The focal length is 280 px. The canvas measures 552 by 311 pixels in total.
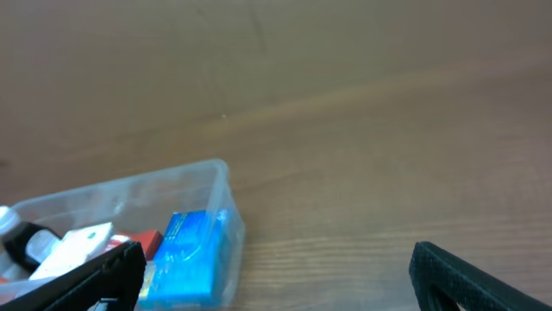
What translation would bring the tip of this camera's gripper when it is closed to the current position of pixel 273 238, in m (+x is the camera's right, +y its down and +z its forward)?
(0.001, 0.066, 0.240)

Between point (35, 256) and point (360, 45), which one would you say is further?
point (360, 45)

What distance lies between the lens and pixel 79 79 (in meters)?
0.640

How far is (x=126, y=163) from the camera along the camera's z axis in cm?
60.8

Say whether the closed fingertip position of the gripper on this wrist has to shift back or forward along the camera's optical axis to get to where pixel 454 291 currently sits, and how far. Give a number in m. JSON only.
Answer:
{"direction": "back", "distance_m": 0.023}

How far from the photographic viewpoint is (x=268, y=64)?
0.589 m

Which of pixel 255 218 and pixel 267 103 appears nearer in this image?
pixel 255 218

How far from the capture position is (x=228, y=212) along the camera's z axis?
317 millimetres

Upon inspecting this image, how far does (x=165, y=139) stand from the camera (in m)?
0.648

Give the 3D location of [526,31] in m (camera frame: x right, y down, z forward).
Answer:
(0.469, -0.227, 0.515)

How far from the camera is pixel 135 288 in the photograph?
9.1 centimetres

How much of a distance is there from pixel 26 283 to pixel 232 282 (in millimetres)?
188

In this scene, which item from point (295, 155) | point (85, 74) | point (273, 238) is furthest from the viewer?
point (85, 74)

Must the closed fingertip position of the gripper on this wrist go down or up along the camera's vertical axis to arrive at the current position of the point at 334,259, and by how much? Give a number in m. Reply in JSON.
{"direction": "down", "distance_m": 0.075}

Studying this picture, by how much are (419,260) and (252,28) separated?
0.549 meters

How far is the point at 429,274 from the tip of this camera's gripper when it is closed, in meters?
0.048

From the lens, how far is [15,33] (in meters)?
0.590

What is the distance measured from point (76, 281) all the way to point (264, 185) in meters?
0.355

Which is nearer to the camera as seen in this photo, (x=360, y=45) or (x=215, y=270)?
(x=215, y=270)

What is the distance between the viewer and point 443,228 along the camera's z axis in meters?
0.283

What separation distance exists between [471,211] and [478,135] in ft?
0.447

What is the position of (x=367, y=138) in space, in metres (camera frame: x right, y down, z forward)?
(0.146, -0.024, 0.433)

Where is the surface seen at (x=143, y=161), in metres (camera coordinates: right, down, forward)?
(-0.278, 0.015, 0.596)

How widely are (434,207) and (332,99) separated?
0.316m

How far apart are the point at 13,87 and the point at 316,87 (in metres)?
0.718

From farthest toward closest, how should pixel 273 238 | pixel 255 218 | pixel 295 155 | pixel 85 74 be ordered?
pixel 85 74 → pixel 295 155 → pixel 255 218 → pixel 273 238

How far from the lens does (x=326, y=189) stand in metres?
0.374
